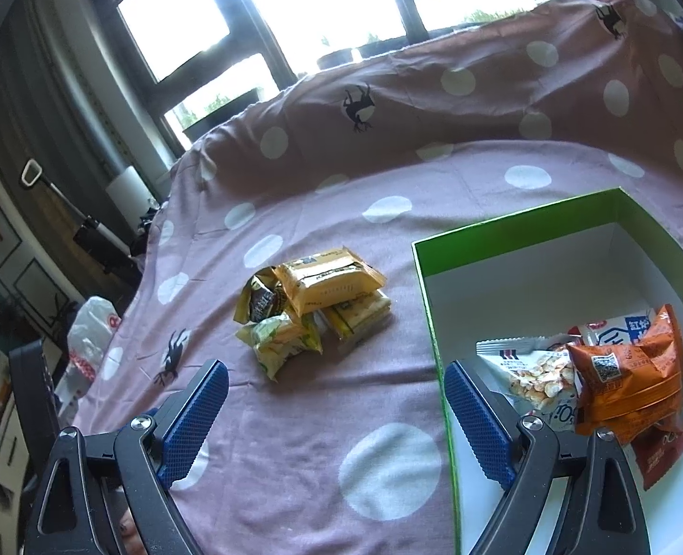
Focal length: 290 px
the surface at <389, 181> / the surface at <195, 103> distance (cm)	124.3
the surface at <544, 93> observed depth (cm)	34.3
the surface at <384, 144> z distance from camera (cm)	51.0
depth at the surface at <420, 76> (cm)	45.4
